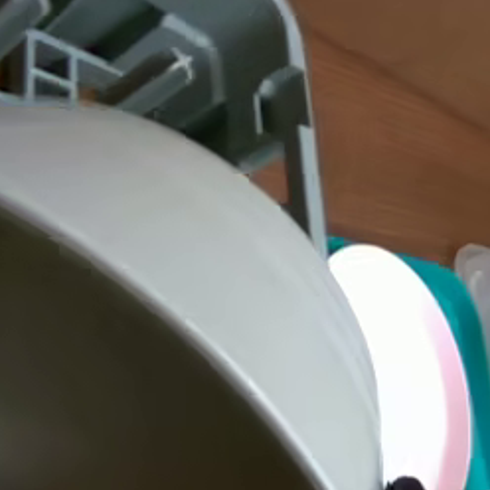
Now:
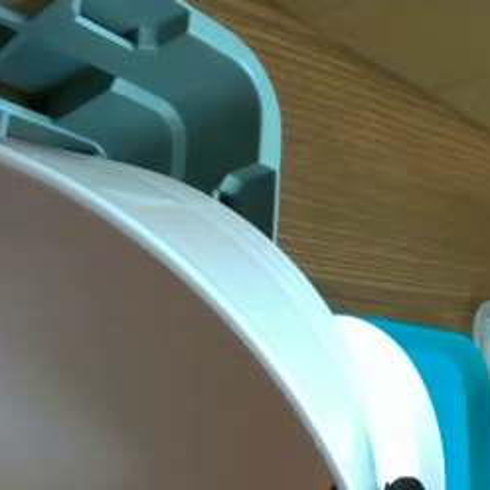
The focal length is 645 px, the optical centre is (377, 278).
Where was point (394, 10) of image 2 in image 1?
out of view
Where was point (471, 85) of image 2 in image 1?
[424, 56]
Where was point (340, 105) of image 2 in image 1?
[318, 75]
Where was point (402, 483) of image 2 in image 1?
on the gripper
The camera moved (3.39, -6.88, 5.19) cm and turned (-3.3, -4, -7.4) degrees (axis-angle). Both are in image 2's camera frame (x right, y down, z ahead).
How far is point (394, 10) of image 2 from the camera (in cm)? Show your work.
Same point in image 1: out of view, so can't triangulate
Estimated depth ≈ 38.8 cm
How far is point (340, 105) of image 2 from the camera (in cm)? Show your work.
Same point in image 1: (318, 75)
Lens distortion: small
Without the rotation = (318, 75) rotated by (3.3, 4, 7.4) degrees = (392, 31)
Disparity in y = 31 − 105 = -74 px
Pixels from centre = 31 − 278 = -247 px
Depth = (focal length × move down − pixels from centre × move ahead) / disparity = (645 × (-6.88) − (-247) × 5.19) / (-74) = (-4437.6 − (-1281.93)) / (-74) = -3155.67 / (-74) = 42.6 cm
